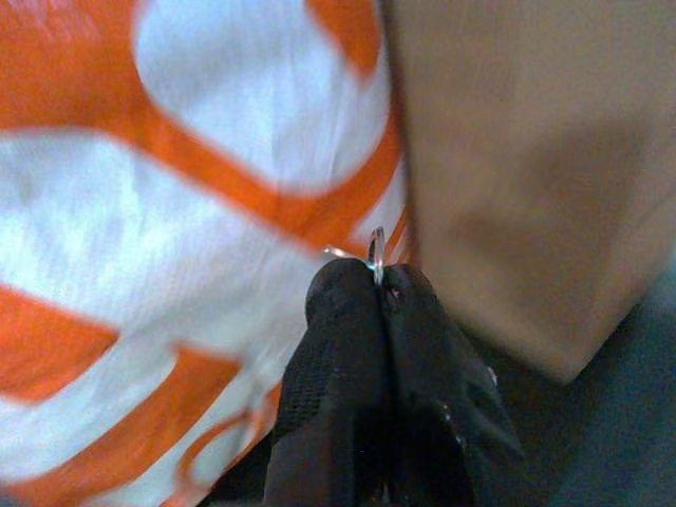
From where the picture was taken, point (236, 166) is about 0.18 meters away.
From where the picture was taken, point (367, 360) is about 0.06 meters away.
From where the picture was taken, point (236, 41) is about 0.16 meters away.
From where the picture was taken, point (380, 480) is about 0.06 meters away.
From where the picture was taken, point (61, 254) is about 0.15 meters away.
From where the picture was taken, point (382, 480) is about 0.06 meters away.
